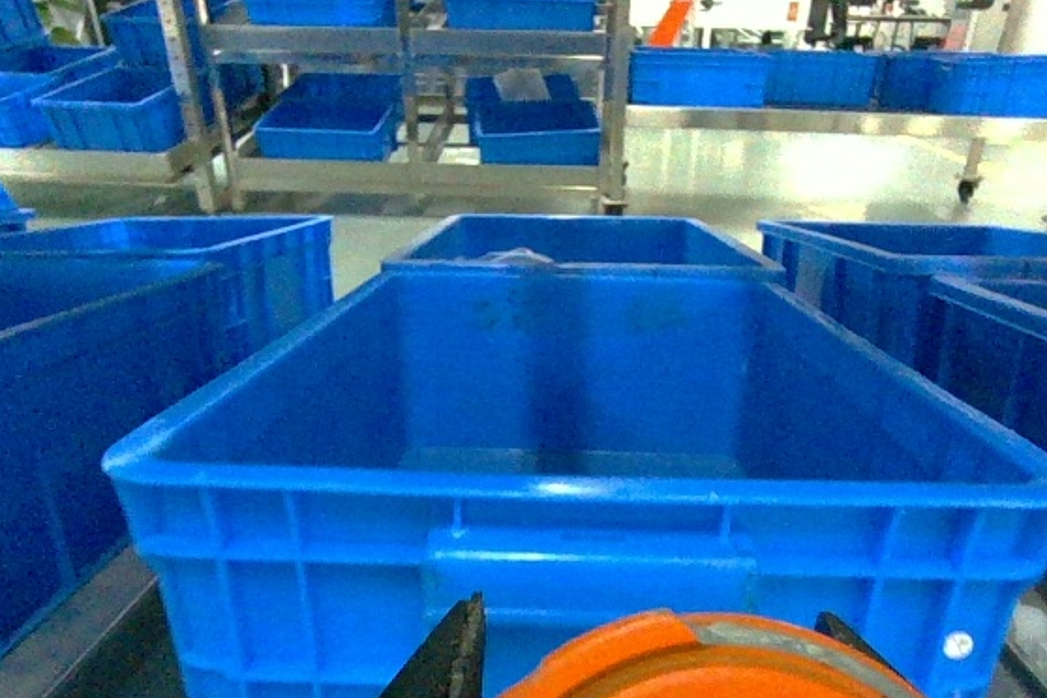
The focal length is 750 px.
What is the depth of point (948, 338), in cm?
63.0
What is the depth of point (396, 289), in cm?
61.6
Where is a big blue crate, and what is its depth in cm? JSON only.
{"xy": [586, 449], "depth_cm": 67.0}
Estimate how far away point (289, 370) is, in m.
0.38
